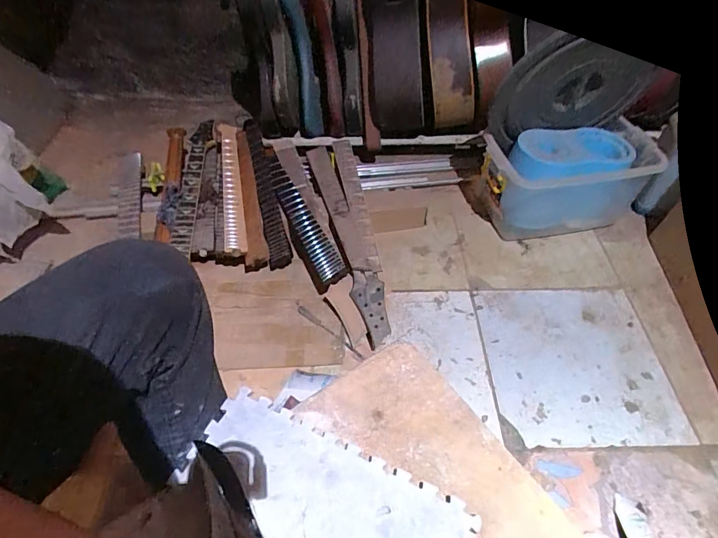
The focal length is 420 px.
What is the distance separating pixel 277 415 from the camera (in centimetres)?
48.9

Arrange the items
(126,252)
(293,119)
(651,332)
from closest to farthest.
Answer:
(126,252) → (651,332) → (293,119)

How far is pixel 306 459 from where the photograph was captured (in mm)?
460

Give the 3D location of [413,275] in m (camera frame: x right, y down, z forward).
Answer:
(0.146, 0.019, 1.121)

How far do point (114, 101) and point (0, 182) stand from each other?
75.9 centimetres

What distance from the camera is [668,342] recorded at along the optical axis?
3.228 feet

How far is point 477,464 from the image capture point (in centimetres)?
46.8

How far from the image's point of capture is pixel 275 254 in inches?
43.05

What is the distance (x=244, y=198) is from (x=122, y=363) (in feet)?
2.41

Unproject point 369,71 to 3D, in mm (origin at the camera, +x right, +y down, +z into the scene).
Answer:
(29, -530, 1131)

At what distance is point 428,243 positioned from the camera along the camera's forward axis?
1178mm

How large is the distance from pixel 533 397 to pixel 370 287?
0.43 meters

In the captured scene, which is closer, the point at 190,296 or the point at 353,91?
the point at 190,296

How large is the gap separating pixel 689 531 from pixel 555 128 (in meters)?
0.91

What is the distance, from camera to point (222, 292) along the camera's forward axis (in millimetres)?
1081

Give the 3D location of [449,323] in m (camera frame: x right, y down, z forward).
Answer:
(0.221, 0.134, 1.029)

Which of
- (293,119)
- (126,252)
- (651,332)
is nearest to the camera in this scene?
(126,252)

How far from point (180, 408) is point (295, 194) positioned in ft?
2.60

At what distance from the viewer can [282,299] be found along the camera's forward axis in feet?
3.47

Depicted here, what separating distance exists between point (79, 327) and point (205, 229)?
775 mm

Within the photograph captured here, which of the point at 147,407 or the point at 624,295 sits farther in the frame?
the point at 624,295

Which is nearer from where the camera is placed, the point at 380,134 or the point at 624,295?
the point at 624,295

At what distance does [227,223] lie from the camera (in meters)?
1.13
